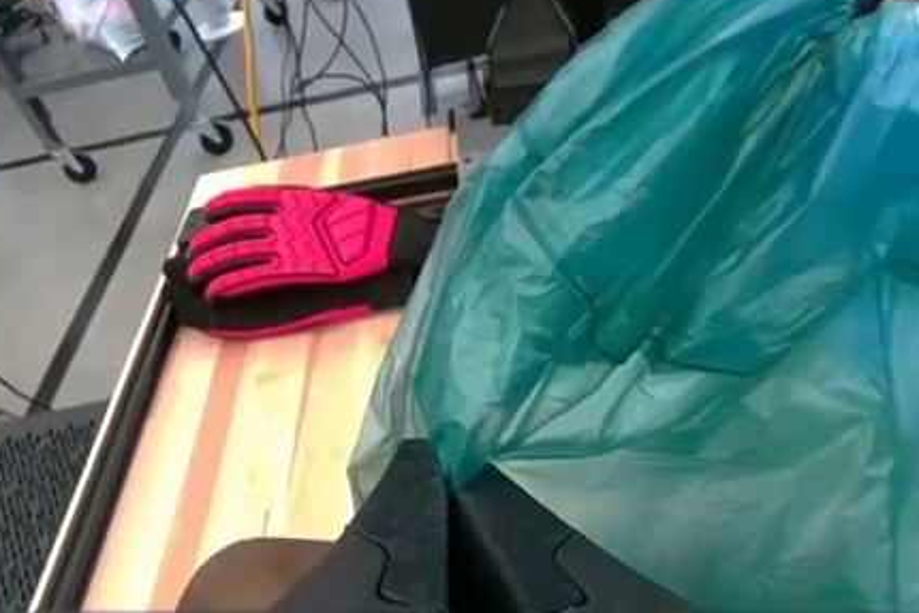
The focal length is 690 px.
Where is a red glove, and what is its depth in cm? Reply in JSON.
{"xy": [287, 236], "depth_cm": 61.5}
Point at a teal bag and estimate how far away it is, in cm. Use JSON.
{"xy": [734, 323], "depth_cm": 15.2}
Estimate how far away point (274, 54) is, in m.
2.96
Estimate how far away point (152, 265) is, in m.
2.13
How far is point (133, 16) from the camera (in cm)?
221.5
